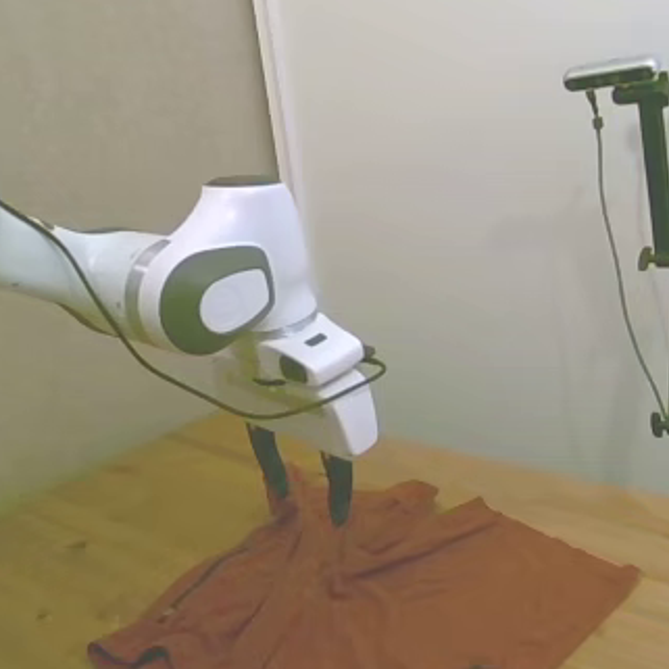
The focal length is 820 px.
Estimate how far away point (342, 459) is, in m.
0.78
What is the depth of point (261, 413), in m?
0.81
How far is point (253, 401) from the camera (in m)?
0.82
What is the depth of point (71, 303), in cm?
70.1
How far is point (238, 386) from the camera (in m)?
0.83
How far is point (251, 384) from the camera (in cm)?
81.3
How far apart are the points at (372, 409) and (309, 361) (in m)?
0.08
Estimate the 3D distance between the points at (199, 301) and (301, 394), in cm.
16.4
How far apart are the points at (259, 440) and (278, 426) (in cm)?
6.0
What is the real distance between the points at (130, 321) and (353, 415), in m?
0.21
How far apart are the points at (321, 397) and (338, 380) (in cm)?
2.2
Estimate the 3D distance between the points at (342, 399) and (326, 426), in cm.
4.1
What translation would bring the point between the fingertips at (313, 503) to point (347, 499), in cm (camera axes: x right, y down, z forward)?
3.5, -1.3, -4.0
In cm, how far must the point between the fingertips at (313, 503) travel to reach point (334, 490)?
6.8
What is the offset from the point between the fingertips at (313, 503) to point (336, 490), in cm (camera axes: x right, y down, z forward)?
2.5, -2.6, -5.9
